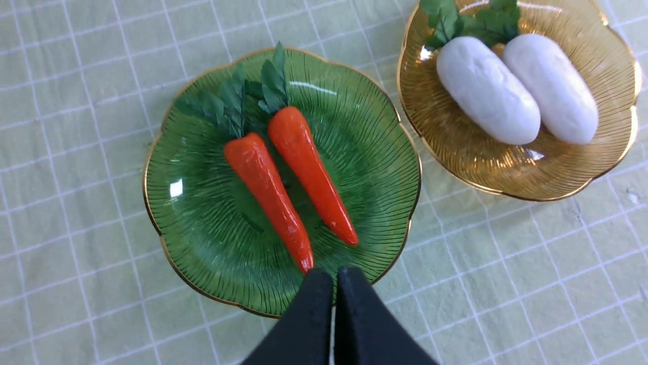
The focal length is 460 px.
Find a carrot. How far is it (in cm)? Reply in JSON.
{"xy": [289, 130], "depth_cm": 42.5}
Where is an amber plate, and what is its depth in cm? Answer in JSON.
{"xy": [540, 171], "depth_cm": 47.1}
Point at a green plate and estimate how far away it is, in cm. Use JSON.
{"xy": [228, 256], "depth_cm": 43.2}
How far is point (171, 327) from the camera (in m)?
0.417
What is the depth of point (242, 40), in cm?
48.5
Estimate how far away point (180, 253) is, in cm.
40.1
